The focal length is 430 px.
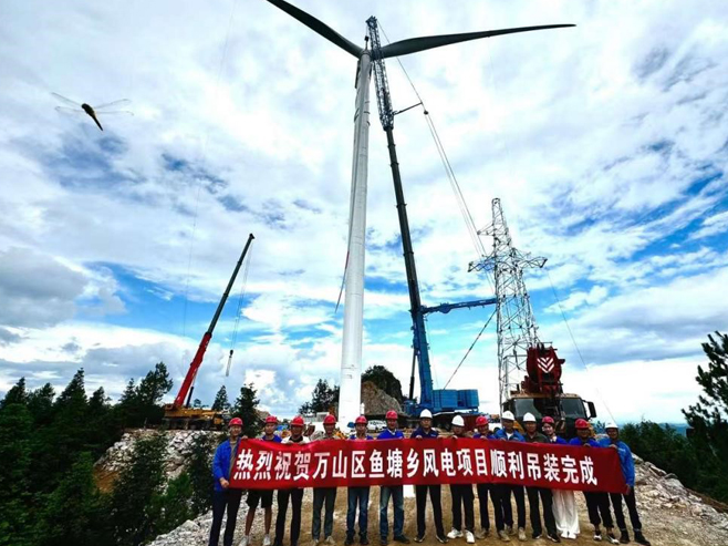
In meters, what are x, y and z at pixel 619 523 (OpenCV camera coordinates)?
(5.10, 4.94, 8.38)

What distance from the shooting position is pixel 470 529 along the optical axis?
8.38 metres

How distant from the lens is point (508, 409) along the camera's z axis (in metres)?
22.8

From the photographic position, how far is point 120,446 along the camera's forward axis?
5341 centimetres

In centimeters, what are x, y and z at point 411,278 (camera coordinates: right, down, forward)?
(381, 31, 3303)

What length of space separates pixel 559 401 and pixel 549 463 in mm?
12395

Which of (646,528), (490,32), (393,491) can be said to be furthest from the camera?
(490,32)

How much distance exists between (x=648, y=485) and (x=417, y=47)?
27.2 meters

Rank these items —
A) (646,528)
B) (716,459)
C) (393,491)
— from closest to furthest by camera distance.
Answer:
1. (393,491)
2. (646,528)
3. (716,459)

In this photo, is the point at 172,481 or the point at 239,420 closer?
the point at 239,420

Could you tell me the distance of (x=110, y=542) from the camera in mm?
25403

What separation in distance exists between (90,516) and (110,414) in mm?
36180

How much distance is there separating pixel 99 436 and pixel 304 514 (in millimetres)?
52745

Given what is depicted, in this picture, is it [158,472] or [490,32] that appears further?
[158,472]

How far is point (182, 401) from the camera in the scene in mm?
49877

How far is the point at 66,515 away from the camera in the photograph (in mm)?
27190

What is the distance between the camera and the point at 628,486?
841 centimetres

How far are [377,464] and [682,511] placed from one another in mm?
9950

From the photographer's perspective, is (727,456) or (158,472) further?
(158,472)

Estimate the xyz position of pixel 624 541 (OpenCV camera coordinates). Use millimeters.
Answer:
(5268, 5348, 8476)

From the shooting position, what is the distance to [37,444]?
149 feet

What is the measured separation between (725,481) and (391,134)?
3061cm

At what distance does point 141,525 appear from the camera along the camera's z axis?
26.4m
